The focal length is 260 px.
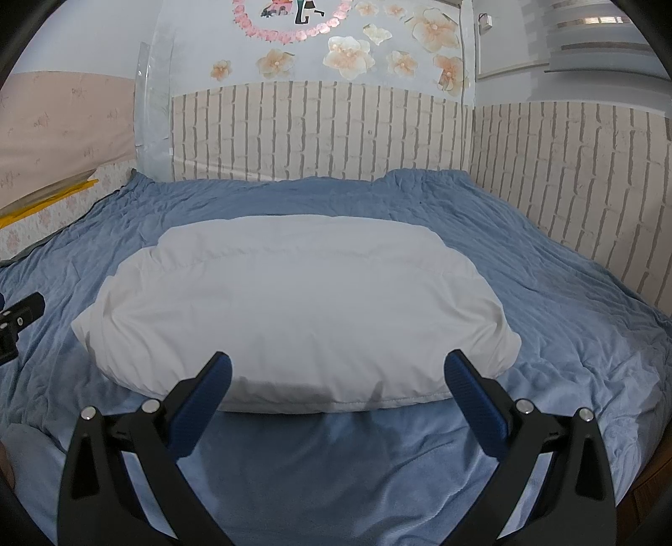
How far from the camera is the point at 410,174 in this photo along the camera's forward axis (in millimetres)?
769

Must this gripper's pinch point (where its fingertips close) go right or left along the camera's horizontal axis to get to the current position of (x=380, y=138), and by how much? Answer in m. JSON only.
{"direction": "right", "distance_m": 0.121}

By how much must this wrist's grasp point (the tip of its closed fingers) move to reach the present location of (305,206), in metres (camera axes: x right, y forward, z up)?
(-0.083, 0.420, 0.196)

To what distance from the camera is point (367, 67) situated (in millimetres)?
581

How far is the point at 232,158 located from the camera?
2.181 ft

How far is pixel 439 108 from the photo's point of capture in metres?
0.679

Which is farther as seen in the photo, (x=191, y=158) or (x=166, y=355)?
(x=191, y=158)

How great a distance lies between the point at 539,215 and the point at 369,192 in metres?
0.494

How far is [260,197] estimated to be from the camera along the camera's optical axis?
572 mm

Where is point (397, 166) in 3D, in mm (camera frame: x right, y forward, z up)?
(183, 779, 373)

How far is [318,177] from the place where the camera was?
2.469 ft

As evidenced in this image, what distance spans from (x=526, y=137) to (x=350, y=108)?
53.8 centimetres

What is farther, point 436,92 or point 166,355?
point 436,92

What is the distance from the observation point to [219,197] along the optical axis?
551mm

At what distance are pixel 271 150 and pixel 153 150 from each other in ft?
1.294

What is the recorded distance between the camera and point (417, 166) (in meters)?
0.791

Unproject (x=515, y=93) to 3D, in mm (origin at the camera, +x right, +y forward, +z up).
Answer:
(524, 483, 557)

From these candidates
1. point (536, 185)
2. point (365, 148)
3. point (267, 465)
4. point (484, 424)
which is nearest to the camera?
point (484, 424)

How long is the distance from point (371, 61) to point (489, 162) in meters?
0.514

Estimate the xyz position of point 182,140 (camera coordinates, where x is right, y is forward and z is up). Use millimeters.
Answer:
(-493, 591, 425)

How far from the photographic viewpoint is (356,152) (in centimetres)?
73.3

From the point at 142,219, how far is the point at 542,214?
998mm

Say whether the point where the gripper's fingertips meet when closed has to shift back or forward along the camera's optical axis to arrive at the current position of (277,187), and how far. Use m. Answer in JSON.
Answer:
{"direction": "forward", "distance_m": 0.504}

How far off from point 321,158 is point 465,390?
30.24 inches

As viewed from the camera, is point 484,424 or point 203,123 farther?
point 203,123

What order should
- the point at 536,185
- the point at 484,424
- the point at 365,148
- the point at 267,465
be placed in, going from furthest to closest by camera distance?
the point at 365,148
the point at 536,185
the point at 267,465
the point at 484,424

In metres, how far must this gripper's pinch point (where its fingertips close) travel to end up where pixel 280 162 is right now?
0.721
